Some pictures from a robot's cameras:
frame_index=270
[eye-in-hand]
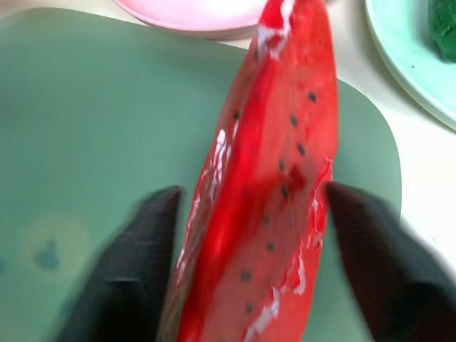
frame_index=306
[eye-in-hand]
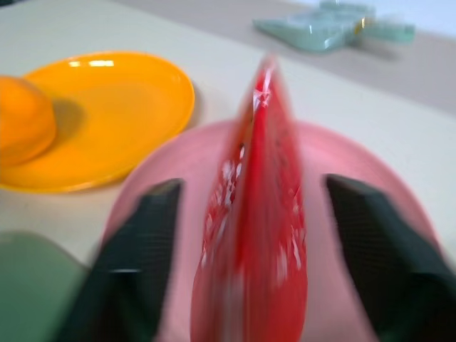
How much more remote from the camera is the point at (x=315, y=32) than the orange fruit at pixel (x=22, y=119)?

16.5 centimetres

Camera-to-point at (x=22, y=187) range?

20.3 centimetres

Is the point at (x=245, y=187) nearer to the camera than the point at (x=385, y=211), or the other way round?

the point at (x=385, y=211)

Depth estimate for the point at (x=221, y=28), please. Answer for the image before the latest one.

17.4 centimetres

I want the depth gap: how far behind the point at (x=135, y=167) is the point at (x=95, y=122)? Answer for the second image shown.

5.7 centimetres

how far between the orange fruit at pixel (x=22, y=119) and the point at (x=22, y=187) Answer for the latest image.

5.2 centimetres

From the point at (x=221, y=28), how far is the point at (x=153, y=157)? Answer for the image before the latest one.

9.2 centimetres

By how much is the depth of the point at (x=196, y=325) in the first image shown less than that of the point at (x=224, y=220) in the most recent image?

3.4 centimetres

